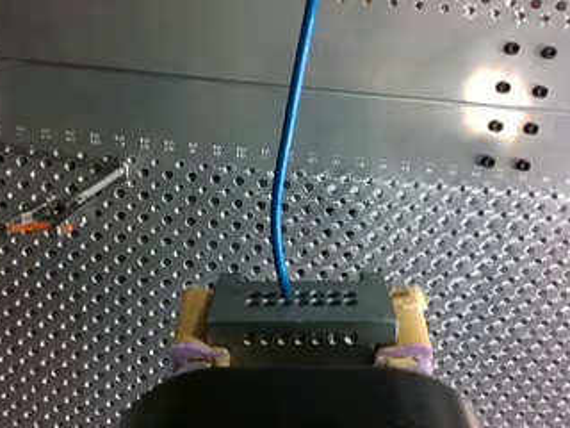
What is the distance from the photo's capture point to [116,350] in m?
0.502

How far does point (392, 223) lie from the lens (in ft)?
1.531

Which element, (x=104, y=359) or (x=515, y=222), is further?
(x=104, y=359)

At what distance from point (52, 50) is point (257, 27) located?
161 mm

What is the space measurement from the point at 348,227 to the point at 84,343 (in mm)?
266

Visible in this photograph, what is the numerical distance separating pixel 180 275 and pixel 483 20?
1.075 feet

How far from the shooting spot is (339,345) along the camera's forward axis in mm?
113

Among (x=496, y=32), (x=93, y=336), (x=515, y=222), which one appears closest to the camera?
(x=496, y=32)

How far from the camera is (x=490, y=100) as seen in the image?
43.6 cm

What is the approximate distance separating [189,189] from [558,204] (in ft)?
1.040

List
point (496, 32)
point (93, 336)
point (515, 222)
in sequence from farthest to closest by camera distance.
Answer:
point (93, 336) → point (515, 222) → point (496, 32)

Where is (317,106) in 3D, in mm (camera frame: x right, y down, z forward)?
(27, -88, 439)

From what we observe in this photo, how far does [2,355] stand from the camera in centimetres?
50.4

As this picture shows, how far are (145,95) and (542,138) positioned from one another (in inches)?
12.89

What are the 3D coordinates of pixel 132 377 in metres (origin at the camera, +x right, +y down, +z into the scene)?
(-0.145, 0.155, 0.510)

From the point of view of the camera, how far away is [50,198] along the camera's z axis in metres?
0.463

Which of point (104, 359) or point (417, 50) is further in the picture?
point (104, 359)

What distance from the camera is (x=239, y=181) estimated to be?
46.0 centimetres

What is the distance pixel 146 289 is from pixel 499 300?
1.052 feet

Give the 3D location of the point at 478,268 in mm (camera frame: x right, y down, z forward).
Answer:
(174, 49, 479)

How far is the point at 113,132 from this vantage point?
1.463 ft

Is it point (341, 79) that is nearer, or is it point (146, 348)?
point (341, 79)

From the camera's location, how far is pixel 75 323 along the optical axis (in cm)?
49.4
